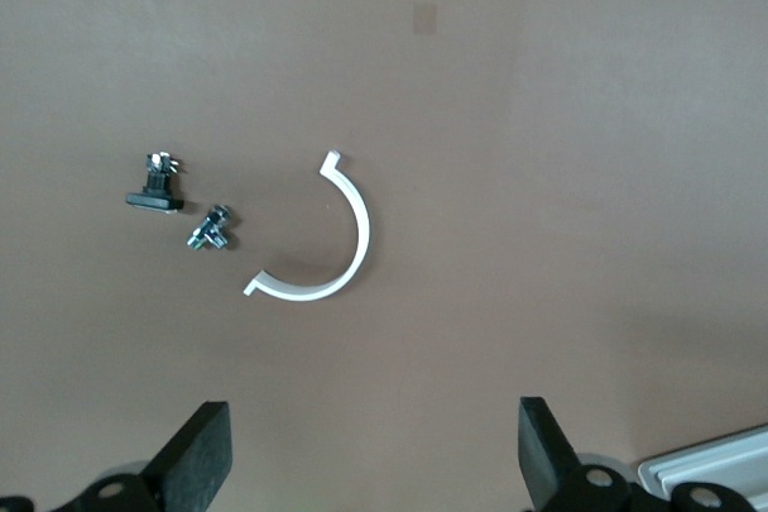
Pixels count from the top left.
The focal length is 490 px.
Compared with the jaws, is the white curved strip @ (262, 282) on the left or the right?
left

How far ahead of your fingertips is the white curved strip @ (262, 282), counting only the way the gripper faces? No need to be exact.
approx. 0.39 m

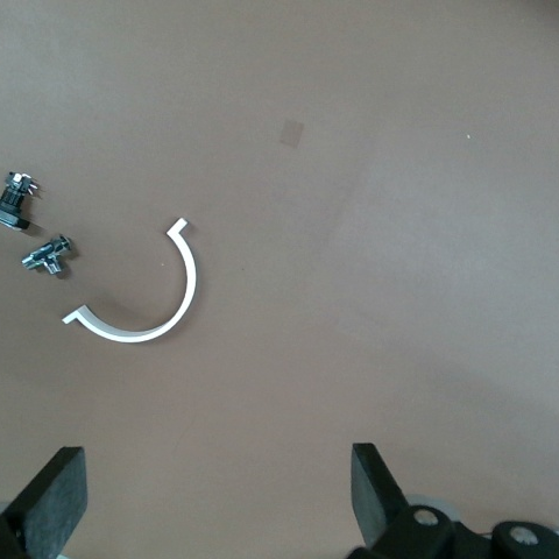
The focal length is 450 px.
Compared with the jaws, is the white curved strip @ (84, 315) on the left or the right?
left

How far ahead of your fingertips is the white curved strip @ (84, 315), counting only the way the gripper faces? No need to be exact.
approx. 0.39 m

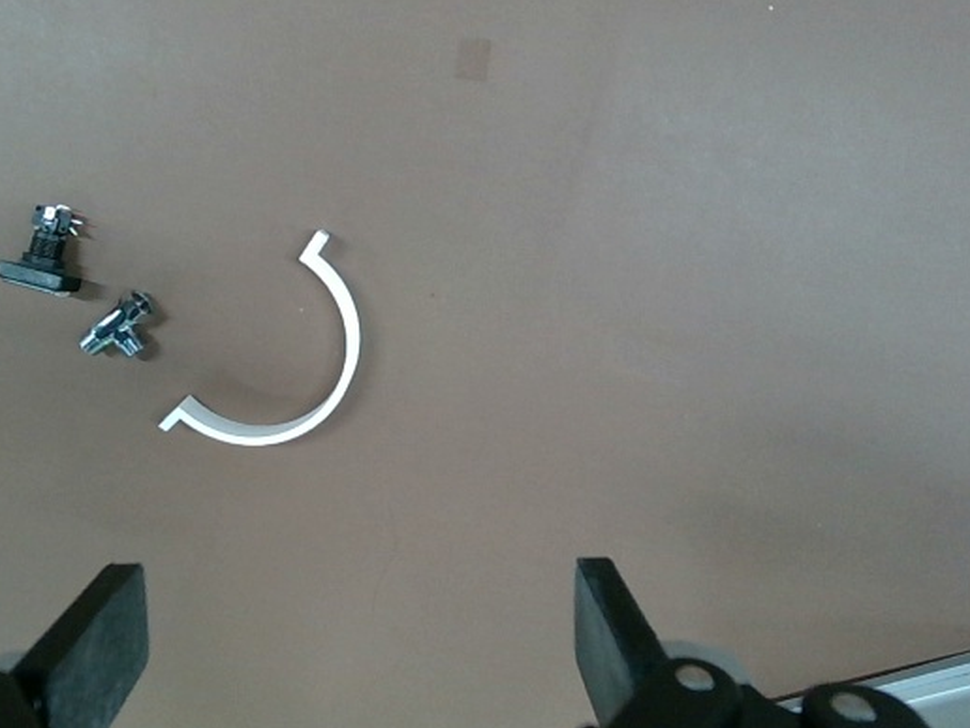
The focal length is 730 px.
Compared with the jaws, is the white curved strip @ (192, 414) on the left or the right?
left

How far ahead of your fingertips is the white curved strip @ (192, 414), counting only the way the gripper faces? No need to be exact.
approx. 0.39 m

